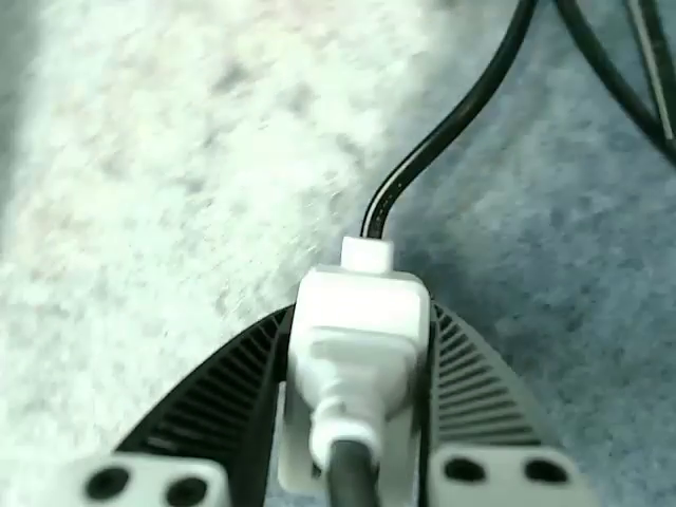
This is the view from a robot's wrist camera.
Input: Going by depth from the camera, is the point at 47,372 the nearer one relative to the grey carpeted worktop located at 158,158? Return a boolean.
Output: False
